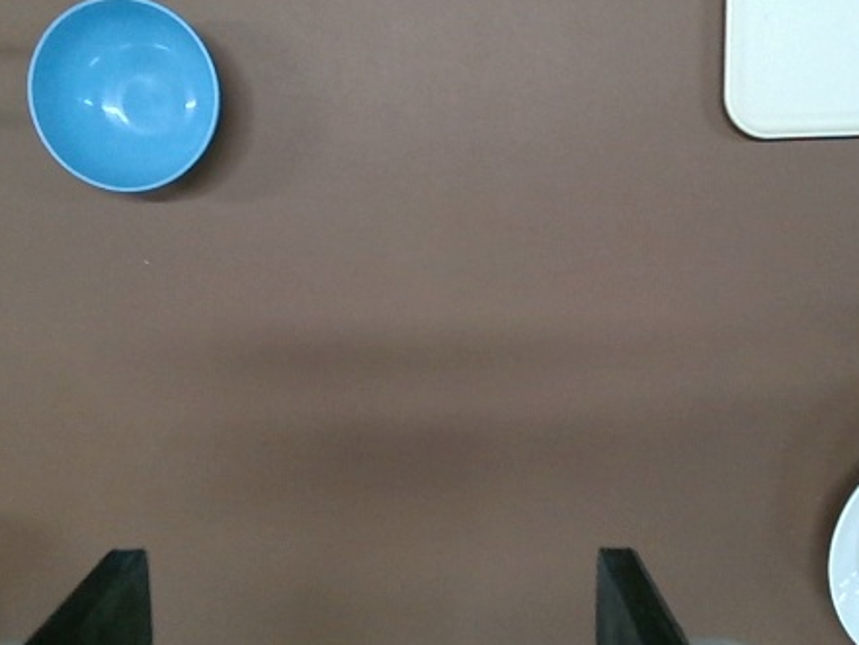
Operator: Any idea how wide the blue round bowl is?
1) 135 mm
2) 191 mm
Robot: 1
